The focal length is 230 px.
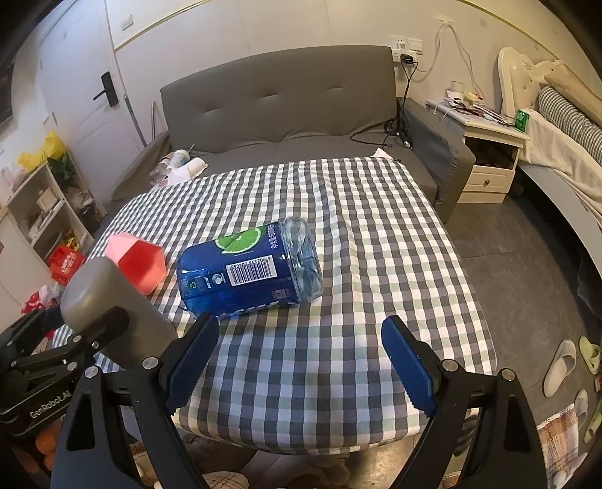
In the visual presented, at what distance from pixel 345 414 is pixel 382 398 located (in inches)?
1.13

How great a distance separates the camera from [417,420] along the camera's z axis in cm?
11.8

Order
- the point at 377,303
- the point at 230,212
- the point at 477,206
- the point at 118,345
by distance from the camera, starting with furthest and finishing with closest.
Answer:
the point at 477,206 → the point at 230,212 → the point at 377,303 → the point at 118,345

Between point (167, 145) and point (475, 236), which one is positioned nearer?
point (475, 236)

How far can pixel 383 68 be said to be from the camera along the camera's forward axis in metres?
0.739

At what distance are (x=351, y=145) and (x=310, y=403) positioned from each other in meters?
0.918

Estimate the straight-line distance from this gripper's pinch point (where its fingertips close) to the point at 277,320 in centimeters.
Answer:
7.0

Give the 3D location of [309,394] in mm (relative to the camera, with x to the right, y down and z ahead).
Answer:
(7, 104, 148)

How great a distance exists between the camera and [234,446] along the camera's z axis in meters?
0.142

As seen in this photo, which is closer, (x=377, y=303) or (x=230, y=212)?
(x=377, y=303)

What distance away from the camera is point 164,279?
9.56 inches

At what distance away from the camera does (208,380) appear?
15.9cm

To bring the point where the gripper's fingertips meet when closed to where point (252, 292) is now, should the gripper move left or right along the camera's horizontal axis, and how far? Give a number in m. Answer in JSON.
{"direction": "left", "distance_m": 0.036}

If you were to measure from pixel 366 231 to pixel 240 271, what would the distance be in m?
0.151

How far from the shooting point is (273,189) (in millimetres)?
326

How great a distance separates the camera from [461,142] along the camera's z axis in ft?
1.839

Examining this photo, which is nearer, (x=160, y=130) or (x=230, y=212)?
(x=230, y=212)

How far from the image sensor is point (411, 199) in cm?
27.7

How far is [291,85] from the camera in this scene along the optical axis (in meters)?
0.831

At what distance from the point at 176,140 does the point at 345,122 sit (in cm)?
86.2

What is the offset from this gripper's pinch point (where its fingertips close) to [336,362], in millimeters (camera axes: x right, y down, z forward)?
(27, 48, 33)

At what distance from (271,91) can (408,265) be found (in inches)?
39.40

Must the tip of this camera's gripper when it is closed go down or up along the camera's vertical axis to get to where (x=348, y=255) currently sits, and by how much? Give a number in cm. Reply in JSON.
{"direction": "up", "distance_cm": 3.3}

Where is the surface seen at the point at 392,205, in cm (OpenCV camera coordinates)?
(11.7, -6.0, 27.5)

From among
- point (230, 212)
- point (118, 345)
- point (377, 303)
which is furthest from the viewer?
point (230, 212)

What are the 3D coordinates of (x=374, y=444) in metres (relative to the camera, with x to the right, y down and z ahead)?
(0.053, 0.139, 0.119)

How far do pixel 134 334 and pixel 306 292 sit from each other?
5.40 inches
